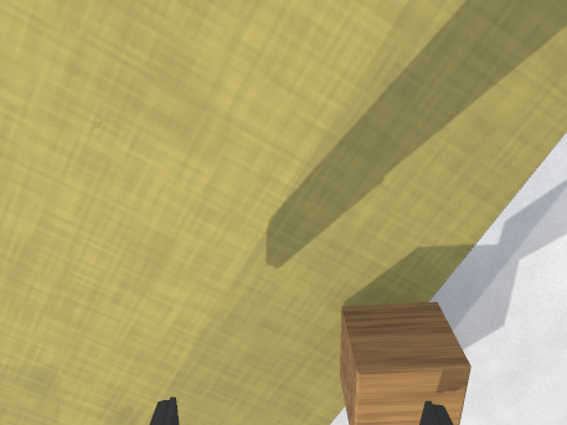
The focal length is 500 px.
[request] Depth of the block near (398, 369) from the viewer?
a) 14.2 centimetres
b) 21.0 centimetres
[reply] a) 14.2 centimetres
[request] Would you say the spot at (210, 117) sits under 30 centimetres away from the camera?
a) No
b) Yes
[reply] b) Yes
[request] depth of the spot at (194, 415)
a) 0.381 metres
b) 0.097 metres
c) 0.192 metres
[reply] c) 0.192 metres
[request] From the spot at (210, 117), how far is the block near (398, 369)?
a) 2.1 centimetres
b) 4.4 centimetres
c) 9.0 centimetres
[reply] c) 9.0 centimetres
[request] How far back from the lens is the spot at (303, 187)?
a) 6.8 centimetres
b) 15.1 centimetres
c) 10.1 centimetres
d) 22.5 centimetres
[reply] b) 15.1 centimetres
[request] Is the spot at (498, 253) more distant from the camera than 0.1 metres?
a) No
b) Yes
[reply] b) Yes
